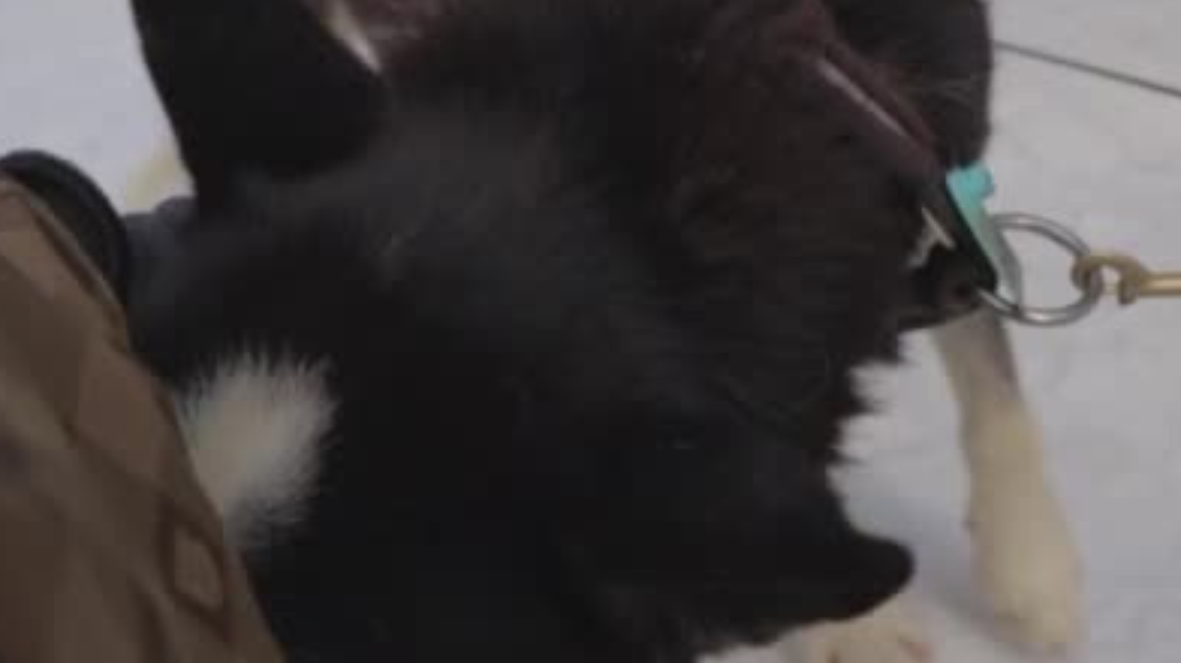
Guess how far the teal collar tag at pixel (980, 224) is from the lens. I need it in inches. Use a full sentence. The teal collar tag at pixel (980, 224) lies at roughly 31.0 inches from the camera.
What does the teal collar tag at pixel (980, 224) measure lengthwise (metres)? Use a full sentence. Measured along its longest side, the teal collar tag at pixel (980, 224) is about 0.045 metres.
